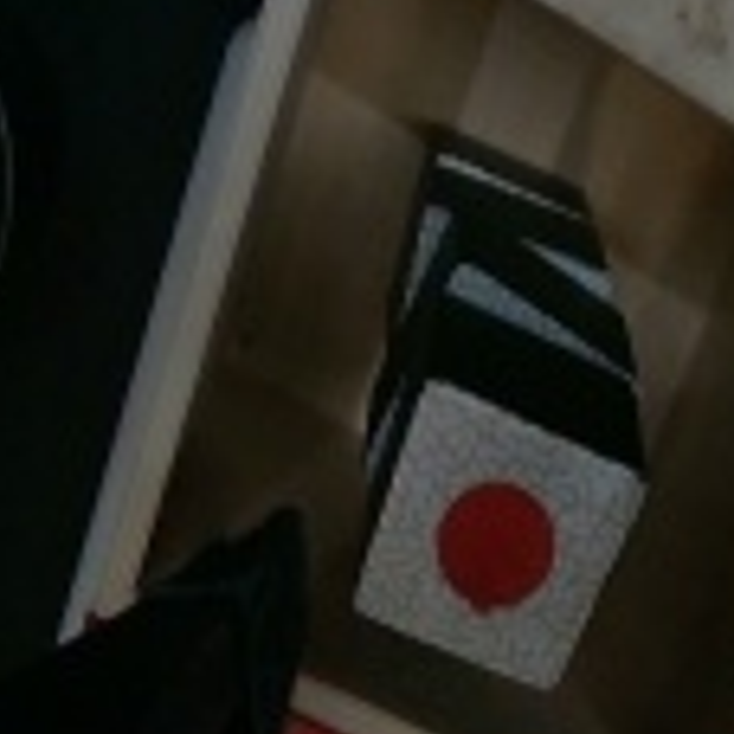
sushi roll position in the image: (492, 428)
